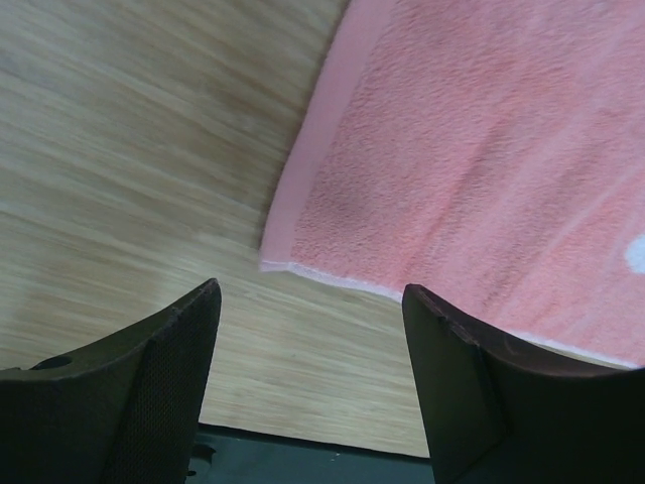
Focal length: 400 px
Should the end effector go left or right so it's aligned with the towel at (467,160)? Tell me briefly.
Should be right.
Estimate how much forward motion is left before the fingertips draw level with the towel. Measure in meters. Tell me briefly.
0.056 meters from the fingertips.
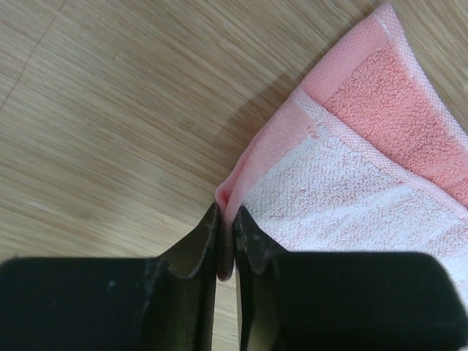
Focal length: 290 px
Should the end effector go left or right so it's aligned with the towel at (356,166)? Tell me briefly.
Should be right.
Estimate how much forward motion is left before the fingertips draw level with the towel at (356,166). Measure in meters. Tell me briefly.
0.012 meters from the fingertips.
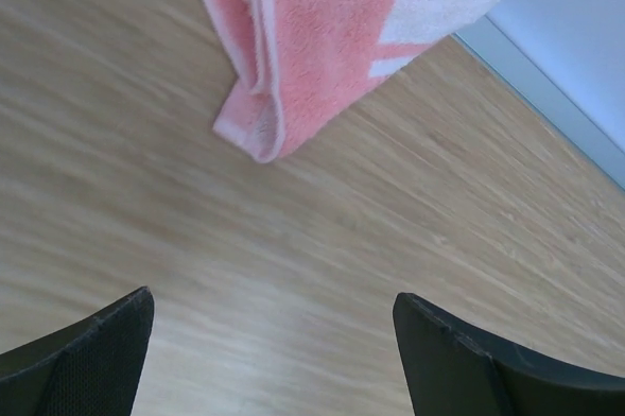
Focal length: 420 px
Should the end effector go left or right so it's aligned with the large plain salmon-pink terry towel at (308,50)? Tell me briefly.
Should be right.
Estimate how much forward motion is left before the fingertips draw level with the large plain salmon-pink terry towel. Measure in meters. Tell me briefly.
0.093 meters from the fingertips.
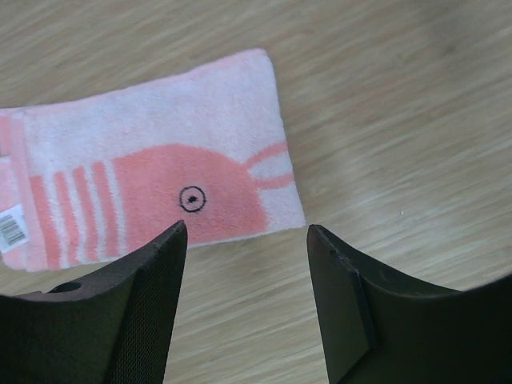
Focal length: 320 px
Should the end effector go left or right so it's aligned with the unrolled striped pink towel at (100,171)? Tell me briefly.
Should be left.
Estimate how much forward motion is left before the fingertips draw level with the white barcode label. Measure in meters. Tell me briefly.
0.065 meters from the fingertips.
